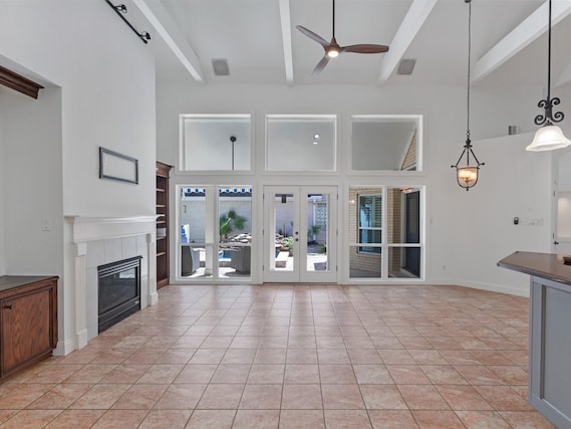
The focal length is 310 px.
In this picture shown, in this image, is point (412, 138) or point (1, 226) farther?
point (412, 138)

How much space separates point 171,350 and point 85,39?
3.45 metres

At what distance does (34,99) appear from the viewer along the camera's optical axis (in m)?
3.12

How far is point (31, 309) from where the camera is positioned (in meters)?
2.87

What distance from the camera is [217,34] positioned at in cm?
530

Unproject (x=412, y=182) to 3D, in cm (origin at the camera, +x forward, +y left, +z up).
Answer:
(619, -258, 65)

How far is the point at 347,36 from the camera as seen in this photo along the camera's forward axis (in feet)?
17.0

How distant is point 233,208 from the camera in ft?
21.1

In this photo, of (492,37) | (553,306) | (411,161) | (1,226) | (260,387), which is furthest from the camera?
(411,161)

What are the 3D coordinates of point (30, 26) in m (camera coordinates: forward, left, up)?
(2.79, 2.21, 1.63)

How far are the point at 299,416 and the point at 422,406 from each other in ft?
3.03

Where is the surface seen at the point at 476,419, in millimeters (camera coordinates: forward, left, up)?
(2125, -1333, -1428)

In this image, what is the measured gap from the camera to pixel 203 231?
254 inches

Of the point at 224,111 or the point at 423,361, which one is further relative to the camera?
the point at 224,111

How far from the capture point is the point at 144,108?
4.63 m

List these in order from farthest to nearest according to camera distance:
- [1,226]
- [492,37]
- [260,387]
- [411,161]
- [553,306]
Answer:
[411,161]
[492,37]
[1,226]
[260,387]
[553,306]

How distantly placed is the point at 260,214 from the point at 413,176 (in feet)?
10.4

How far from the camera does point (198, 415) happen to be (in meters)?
2.22

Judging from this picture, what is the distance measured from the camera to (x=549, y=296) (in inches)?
81.6

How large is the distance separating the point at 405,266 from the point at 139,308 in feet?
16.2

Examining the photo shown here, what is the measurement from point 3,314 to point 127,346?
3.82ft

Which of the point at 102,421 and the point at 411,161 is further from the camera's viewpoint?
the point at 411,161

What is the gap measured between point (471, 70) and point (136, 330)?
702 centimetres
